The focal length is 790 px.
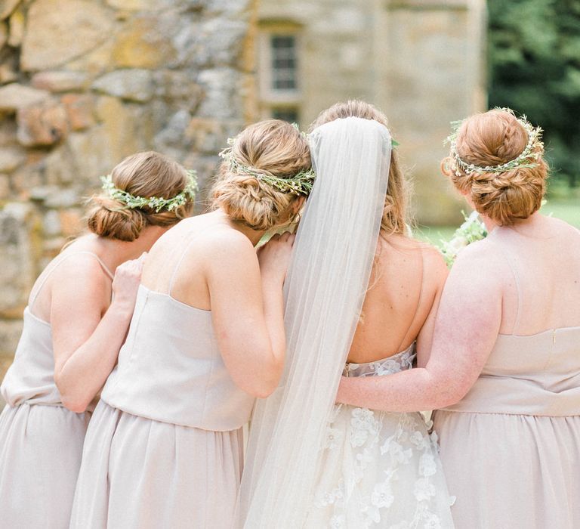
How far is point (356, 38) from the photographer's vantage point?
17.0 meters

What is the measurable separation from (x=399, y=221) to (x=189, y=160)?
3.01 meters

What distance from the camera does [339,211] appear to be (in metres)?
2.75

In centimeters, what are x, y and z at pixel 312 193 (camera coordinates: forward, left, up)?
(276, -8, 25)

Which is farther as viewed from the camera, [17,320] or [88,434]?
[17,320]

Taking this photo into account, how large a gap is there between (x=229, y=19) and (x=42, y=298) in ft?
10.4

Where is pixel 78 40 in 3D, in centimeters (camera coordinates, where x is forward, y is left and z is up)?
(541, 144, 153)

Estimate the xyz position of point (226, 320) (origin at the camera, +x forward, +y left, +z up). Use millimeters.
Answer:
(2539, 205, -181)

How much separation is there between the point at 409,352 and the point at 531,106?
2513 centimetres

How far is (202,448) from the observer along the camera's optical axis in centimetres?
271

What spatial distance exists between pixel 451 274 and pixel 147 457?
121 cm

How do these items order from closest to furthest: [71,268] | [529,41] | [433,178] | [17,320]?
[71,268], [17,320], [433,178], [529,41]

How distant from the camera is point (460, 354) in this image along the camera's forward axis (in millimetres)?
2686

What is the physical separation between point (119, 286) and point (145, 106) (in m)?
2.97

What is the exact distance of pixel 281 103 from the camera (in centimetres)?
1831

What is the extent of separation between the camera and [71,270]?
3.01 metres

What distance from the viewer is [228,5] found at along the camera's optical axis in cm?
560

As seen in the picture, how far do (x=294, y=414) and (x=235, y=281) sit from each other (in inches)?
21.7

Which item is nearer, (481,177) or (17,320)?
(481,177)

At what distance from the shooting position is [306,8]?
56.0 ft

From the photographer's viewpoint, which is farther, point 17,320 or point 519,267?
point 17,320

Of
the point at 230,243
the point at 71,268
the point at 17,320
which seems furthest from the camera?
the point at 17,320

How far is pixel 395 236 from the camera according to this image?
284 cm
